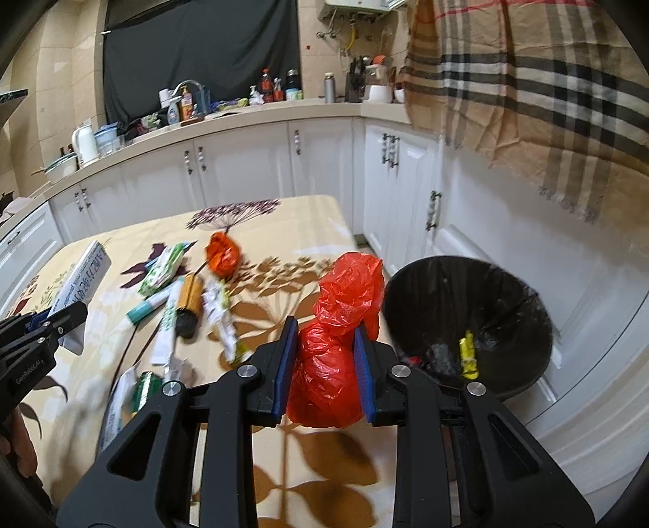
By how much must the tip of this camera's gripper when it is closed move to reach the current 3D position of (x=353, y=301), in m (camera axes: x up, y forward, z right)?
(0.017, -0.008, 0.012)

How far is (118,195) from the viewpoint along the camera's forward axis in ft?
3.089

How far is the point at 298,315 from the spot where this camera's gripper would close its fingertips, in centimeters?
9.6

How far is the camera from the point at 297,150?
41.73 inches

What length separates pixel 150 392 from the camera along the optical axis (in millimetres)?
133

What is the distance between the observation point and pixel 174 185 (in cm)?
101.4

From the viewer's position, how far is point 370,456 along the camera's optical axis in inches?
4.66

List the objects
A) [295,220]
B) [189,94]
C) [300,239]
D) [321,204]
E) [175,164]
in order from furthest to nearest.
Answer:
[189,94], [175,164], [321,204], [295,220], [300,239]

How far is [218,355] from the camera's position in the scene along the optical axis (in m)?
0.186

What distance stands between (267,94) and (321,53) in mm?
459

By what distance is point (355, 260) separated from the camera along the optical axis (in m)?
0.136

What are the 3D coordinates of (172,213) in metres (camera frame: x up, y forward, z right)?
(0.249, 1.087, -0.781)

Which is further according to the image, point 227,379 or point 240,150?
point 240,150

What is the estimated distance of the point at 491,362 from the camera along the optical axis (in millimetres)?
333

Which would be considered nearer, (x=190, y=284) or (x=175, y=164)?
(x=190, y=284)

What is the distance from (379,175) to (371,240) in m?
0.359

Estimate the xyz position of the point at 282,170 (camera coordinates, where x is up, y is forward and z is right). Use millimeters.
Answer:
(429, 1107, -206)

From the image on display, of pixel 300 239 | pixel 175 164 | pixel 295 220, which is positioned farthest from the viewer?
pixel 175 164

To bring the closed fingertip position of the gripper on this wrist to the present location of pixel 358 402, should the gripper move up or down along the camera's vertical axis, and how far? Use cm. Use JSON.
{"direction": "down", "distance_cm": 2.5}

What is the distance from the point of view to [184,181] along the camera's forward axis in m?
1.018

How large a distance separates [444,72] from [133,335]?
69.0 cm

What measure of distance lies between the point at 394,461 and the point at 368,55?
1.850 metres

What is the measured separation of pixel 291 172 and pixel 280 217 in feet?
2.690

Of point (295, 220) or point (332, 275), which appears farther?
point (295, 220)

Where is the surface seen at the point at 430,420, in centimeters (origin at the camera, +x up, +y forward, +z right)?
(-4.2, 5.3, 2.8)

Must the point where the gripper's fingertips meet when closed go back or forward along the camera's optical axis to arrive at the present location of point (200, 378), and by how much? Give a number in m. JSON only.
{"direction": "forward", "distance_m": 0.038}

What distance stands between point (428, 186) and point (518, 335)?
1.608ft
